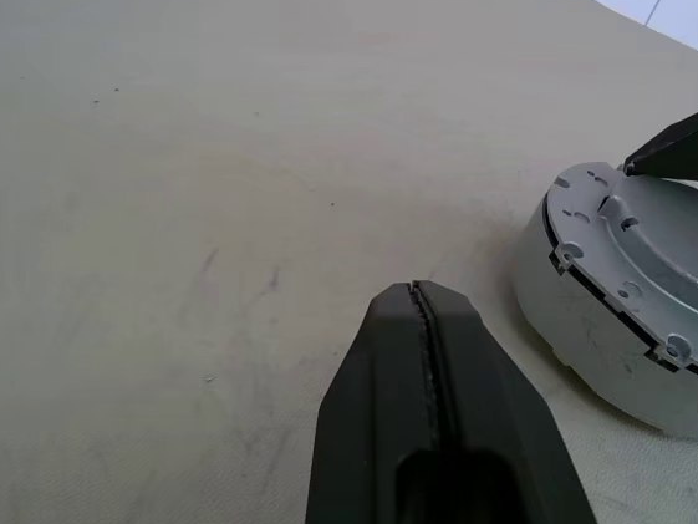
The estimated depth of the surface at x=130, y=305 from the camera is 14 centimetres.
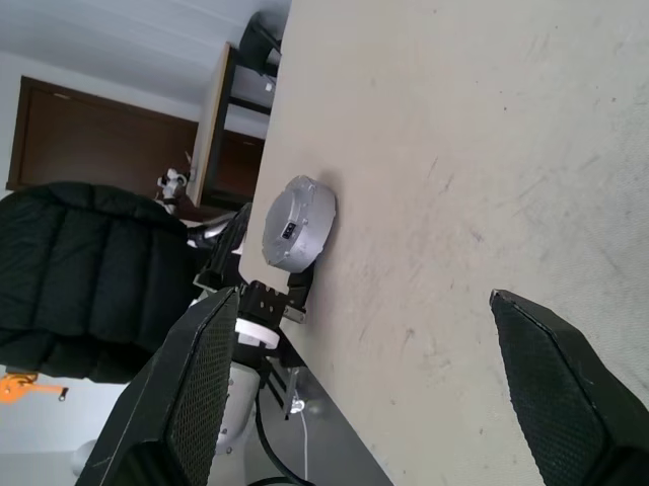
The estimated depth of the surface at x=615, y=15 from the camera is 15 centimetres.
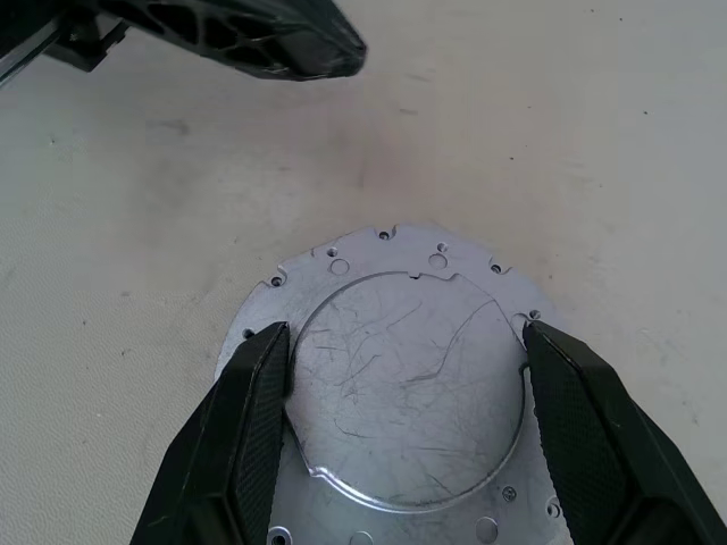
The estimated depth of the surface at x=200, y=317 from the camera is 14 centimetres.
